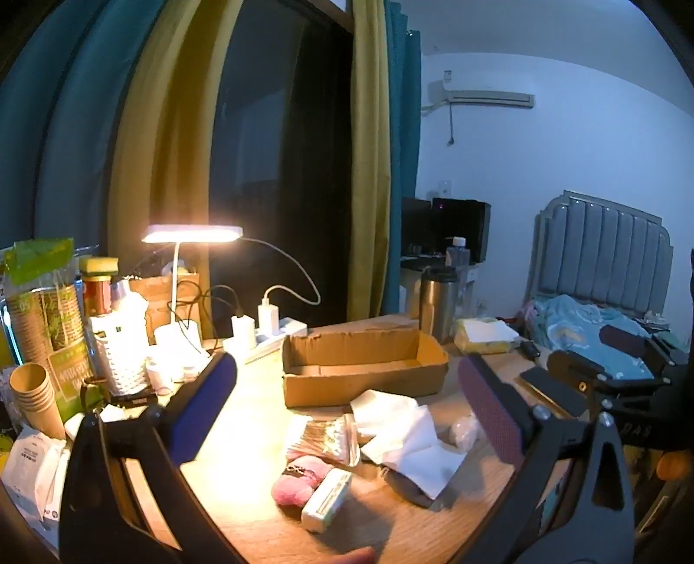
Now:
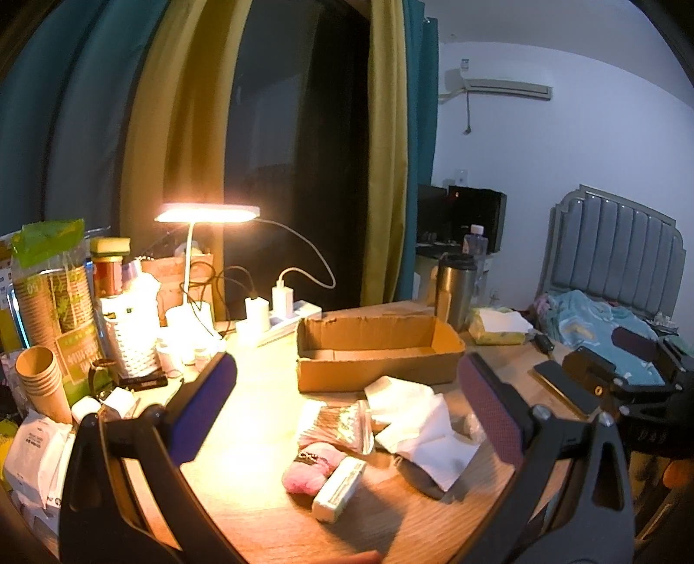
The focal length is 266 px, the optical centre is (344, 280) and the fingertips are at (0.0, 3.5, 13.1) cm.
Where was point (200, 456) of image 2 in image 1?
[199, 457]
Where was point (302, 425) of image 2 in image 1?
[289, 440]
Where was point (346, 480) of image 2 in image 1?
[333, 491]
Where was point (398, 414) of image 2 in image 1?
[384, 426]
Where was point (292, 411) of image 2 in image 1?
[279, 426]
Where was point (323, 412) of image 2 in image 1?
[309, 427]
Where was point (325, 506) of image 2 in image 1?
[313, 516]
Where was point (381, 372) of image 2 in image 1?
[366, 385]
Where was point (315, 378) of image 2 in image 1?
[301, 393]
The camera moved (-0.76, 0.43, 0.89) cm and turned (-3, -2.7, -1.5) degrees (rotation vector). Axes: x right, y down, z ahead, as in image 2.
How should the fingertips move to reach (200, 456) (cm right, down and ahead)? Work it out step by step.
Same point in image 1: (199, 457)
Lens distortion: too large to triangulate
Depth by eye ≈ 22.7 cm
Right of the camera ≈ -16.9 cm
Down from the camera ≈ 20.6 cm
From the fingertips = (right, down, depth) − fingertips = (-16.9, 20.6, 22.7) − (0.0, 3.5, 13.1) = (-16.9, 17.1, 9.6) cm
Between the fingers? no
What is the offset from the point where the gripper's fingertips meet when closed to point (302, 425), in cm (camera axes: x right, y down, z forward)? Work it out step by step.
Same point in image 1: (289, 440)
Lens distortion: too large to triangulate
Depth by eye ≈ 27.8 cm
Right of the camera ≈ -5.1 cm
Down from the camera ≈ 17.1 cm
From the fingertips = (right, down, depth) − fingertips = (-5.1, 17.1, 27.8) − (0.0, 3.5, 13.1) = (-5.1, 13.6, 14.7) cm
Between the fingers? no
